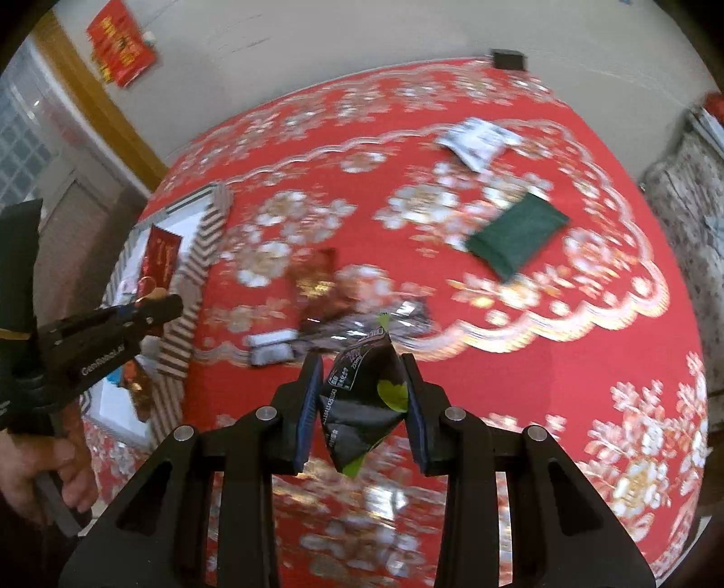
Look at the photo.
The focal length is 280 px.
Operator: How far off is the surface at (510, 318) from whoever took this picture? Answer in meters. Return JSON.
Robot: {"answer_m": 0.174}
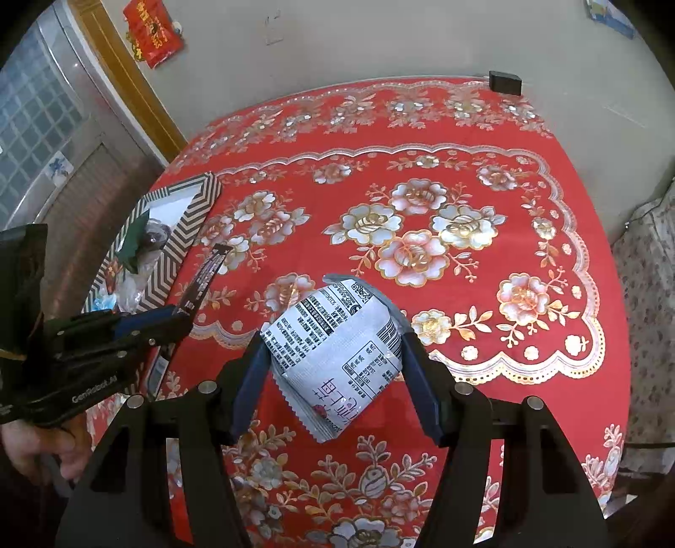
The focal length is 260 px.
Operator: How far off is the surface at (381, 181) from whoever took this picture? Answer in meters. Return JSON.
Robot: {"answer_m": 0.274}
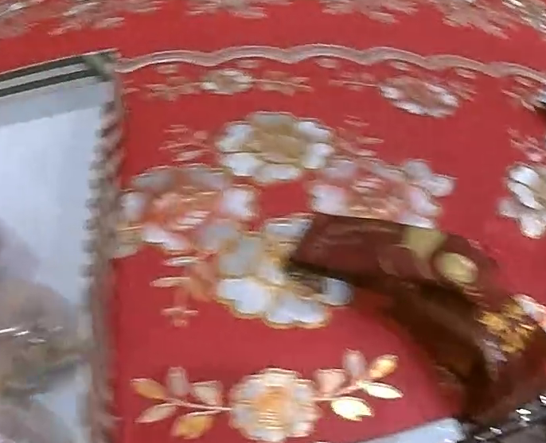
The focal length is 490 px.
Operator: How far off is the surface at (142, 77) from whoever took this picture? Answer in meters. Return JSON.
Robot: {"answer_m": 0.290}
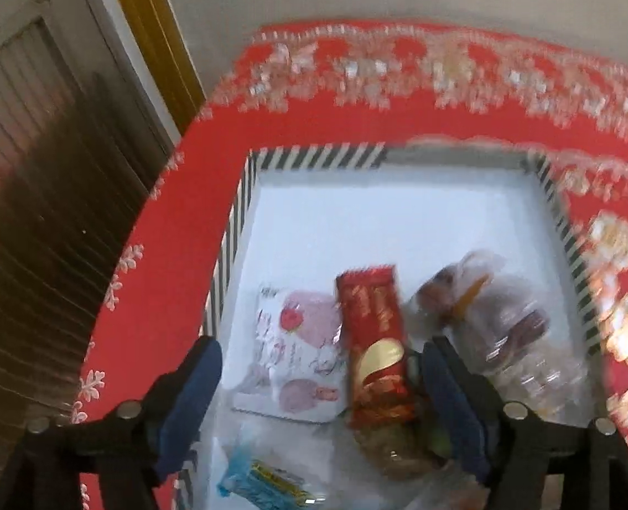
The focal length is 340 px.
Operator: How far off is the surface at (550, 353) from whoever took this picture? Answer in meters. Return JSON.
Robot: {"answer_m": 0.139}
